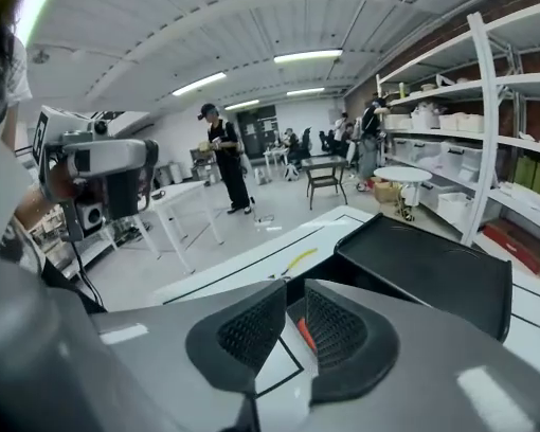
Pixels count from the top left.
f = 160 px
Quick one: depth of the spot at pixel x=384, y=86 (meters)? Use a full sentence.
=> Relative to the camera, the spot at pixel x=384, y=86 sits at a depth of 1.85 m.
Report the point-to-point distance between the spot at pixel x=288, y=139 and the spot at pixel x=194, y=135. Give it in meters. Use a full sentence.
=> The 3D distance between the spot at pixel x=288, y=139 and the spot at pixel x=194, y=135 comes to 3.38 m.
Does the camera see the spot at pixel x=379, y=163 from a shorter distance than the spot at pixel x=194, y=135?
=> yes
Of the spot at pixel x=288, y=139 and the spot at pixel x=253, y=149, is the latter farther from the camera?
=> yes
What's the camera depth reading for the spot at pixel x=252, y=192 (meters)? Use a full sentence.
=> The distance between the lens and the spot at pixel x=252, y=192 is 3.58 m.
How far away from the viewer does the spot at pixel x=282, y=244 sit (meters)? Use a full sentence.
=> The picture puts the spot at pixel x=282, y=244 at a depth of 0.40 m.
